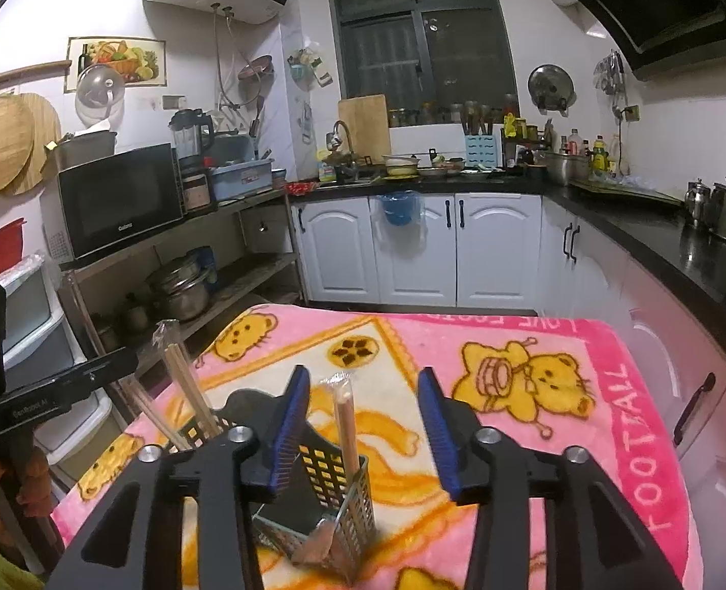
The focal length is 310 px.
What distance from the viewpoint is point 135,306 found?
0.95 metres

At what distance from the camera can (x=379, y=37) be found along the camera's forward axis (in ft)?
5.35

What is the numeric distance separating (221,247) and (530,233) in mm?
1597

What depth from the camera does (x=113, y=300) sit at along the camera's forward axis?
983mm

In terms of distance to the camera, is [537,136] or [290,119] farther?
[290,119]

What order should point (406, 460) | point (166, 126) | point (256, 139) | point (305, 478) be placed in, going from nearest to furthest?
point (305, 478), point (406, 460), point (166, 126), point (256, 139)

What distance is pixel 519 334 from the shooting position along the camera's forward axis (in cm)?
50.3

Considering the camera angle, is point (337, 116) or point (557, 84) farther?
point (337, 116)

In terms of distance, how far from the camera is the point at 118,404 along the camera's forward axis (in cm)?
74.8

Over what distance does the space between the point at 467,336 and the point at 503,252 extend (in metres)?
0.99

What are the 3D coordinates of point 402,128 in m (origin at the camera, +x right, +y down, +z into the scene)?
(0.248, -1.046, 1.750)

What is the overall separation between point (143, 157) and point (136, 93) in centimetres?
66.0

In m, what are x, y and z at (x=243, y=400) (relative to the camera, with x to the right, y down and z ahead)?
(-0.098, 0.086, 0.232)

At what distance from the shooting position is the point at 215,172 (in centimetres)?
113.2

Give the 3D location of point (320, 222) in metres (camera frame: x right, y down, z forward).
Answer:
(-0.219, -0.377, 1.583)

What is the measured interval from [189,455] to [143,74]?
5.524ft

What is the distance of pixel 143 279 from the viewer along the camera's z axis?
1129 mm

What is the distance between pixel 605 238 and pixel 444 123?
1.42 meters

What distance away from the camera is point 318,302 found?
181.8cm

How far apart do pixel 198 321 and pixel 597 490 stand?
3.909 ft

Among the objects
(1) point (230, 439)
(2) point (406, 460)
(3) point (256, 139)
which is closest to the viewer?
(1) point (230, 439)

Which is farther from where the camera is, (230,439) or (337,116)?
(337,116)

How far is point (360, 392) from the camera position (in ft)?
1.43
